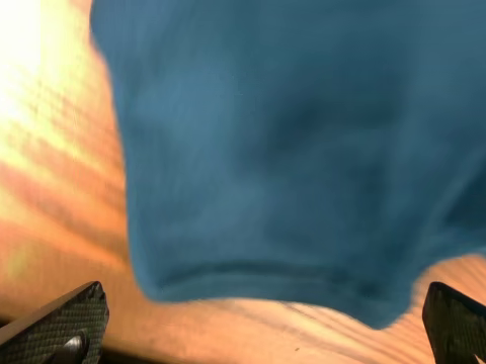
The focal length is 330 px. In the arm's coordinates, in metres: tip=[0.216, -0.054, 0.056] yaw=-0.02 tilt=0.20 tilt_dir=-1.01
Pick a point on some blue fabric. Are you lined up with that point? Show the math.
Blue fabric: at (355, 131)
Spot straight below the gripper: (250, 169)
Error right in the image: about 0.048 m
Error up in the image: about 0.017 m
Image right, in the arm's axes = (cos(yaw), sin(yaw)) = (cos(-0.02), sin(-0.02)) = (1.000, -0.020)
Image up, in the arm's axes = (-sin(yaw), cos(yaw)) = (0.020, 1.000)
Move = error right * image right + error up * image up = 0.048 * (1.000, -0.020) + 0.017 * (0.020, 1.000) = (0.048, 0.016) m
Target = tip + move = (0.216, -0.054) + (0.048, 0.016) = (0.264, -0.038) m
Length of the move = sqrt(0.048^2 + 0.016^2) = 0.051 m
Lined up (within 0.02 m)? 0.051 >= 0.02, so no
